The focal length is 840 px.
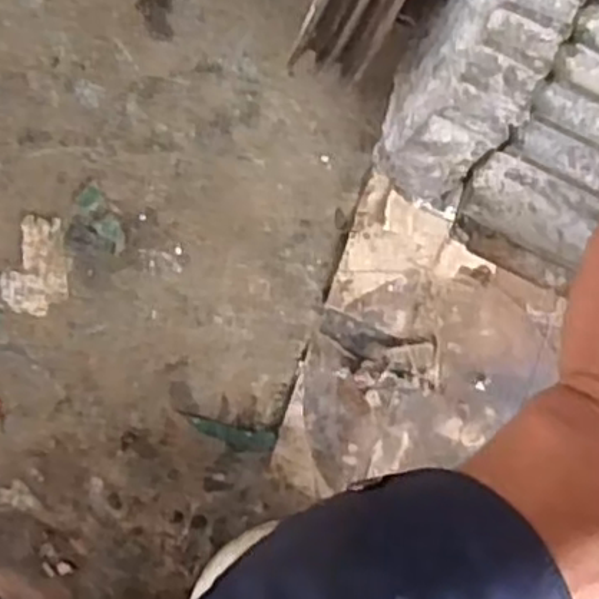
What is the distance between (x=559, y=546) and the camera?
0.300m

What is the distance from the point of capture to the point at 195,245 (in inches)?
19.58

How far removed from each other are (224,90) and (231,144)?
0.105ft

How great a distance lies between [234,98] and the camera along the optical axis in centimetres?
48.8

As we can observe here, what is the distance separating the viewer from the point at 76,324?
0.491m

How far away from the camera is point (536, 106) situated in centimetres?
34.0

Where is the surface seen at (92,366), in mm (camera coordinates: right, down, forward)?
(-122, 38, 498)

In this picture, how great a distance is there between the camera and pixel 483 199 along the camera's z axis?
372mm

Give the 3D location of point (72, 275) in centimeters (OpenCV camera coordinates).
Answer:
(-13.4, -1.4, 48.9)

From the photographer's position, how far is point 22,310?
48.6 centimetres

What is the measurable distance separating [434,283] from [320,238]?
7.3 centimetres

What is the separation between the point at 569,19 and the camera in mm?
328

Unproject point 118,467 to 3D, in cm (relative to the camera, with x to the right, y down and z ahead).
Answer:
(-10.7, 9.5, 50.4)

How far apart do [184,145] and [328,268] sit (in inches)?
4.43

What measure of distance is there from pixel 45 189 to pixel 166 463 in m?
0.174

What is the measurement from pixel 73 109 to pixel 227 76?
9.3 centimetres

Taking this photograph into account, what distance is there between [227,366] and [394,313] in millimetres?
104

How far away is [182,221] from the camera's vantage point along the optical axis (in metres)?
0.494
